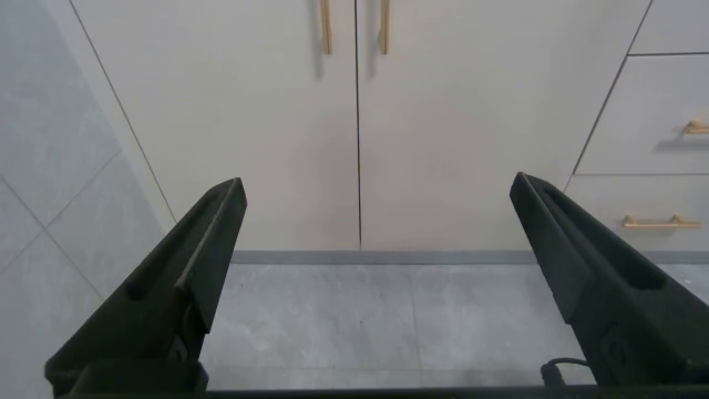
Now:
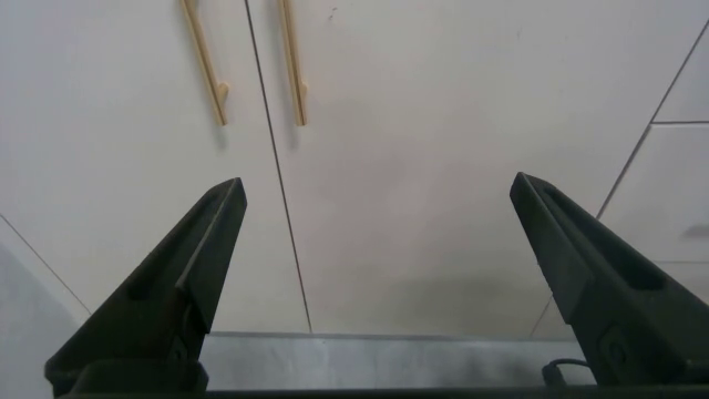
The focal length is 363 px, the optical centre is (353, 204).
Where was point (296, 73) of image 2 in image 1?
[391, 12]
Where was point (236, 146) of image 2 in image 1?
[334, 72]
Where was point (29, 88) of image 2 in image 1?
[197, 25]
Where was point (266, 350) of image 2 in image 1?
[317, 271]
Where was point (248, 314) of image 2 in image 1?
[313, 227]
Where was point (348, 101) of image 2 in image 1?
[419, 36]
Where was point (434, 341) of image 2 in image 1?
[457, 264]
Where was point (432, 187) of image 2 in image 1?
[471, 107]
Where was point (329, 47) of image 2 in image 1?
out of view
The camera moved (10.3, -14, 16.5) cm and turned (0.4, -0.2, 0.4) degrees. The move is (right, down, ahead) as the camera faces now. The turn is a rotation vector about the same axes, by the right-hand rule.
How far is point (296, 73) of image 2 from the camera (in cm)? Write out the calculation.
Match in image 1: (391, 12)
Lens distortion: small
With the camera's turn undone = (391, 12) rotated by (-0.4, 0.2, -0.4) degrees = (391, 15)
Disparity in x = 391 - 296 = 95 px
Pixels from centre = 391 - 353 = 38 px
Depth = (focal length * move right - pixels from centre * move ahead) / disparity = (363 * 10.3 - 38 * 16.5) / 95 = (3738.9 - 627) / 95 = 3111.9 / 95 = 32.8 cm
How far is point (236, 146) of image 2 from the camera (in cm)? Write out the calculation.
Match in image 1: (334, 72)
Lens distortion: small
With the camera's turn undone = (334, 72) rotated by (-0.4, 0.2, -0.4) degrees = (334, 75)
Disparity in x = 334 - 236 = 98 px
Pixels from centre = 334 - 353 = -19 px
Depth = (focal length * move right - pixels from centre * move ahead) / disparity = (363 * 10.3 - (-19) * 16.5) / 98 = (3738.9 - (-313.5)) / 98 = 4052.4 / 98 = 41.4 cm
